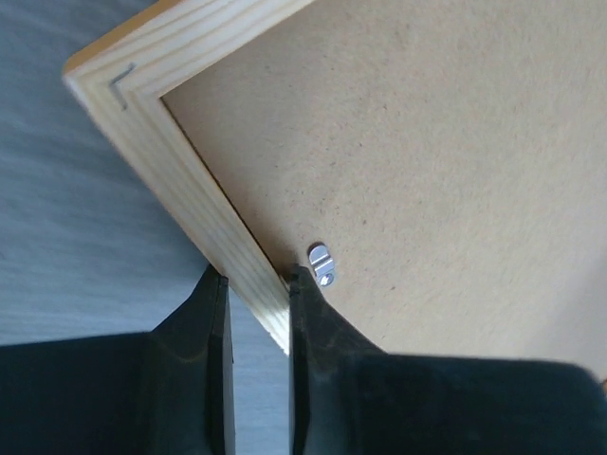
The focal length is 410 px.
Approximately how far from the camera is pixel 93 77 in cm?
9.3

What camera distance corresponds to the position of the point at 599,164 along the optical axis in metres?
0.204

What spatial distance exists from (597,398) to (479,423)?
0.010m

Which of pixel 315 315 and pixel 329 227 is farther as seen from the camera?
pixel 329 227

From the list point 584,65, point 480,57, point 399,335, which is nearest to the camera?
point 480,57

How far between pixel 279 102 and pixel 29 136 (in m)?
0.069

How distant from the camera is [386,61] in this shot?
130 mm

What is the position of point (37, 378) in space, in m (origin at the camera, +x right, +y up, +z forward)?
(-0.022, -0.013, 0.033)

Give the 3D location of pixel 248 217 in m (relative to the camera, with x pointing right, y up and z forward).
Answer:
(-0.019, 0.003, 0.137)

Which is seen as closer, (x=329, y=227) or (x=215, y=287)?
(x=215, y=287)

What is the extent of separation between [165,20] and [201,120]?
1.15 inches

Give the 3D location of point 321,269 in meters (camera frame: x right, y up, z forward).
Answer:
(0.007, -0.017, 0.166)

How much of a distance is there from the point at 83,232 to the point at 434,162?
0.126 metres

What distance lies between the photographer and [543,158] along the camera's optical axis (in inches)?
7.26

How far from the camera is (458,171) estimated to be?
167 mm

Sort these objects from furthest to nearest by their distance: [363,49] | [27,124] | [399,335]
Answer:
[399,335] → [363,49] → [27,124]

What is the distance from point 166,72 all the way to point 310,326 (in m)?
0.072

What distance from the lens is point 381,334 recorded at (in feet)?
0.673

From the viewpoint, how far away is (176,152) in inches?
4.37

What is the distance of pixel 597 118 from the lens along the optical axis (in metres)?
0.185

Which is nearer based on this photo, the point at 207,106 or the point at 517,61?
the point at 207,106

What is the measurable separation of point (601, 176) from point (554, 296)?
8.3 centimetres

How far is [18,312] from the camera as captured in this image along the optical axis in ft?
0.406
